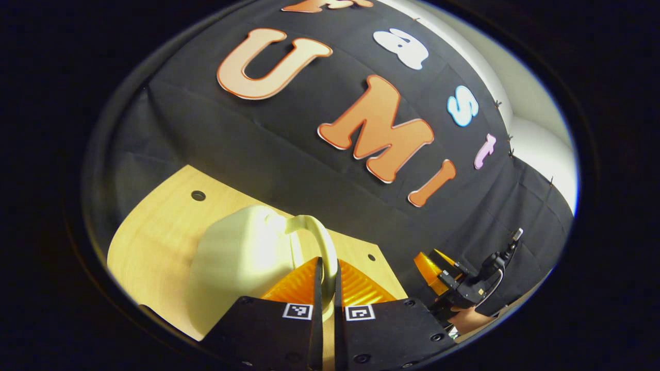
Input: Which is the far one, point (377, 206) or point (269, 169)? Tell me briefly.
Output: Point (377, 206).
